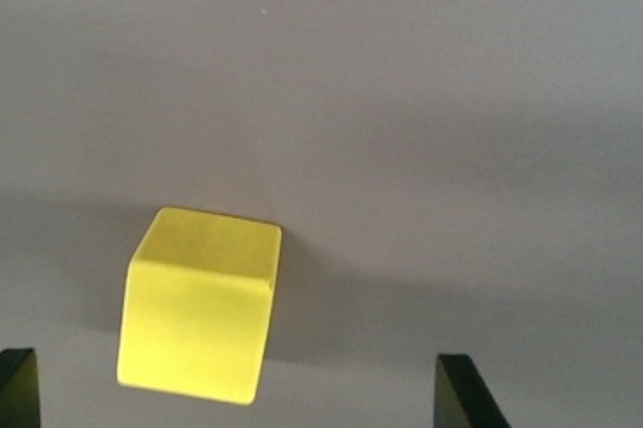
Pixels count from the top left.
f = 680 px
<question>am i left of the yellow block</question>
<answer>Nope.</answer>
<question>Would a 11 cm advance of the TCP along its approach vector fall short of the yellow block?</question>
<answer>Nope.</answer>
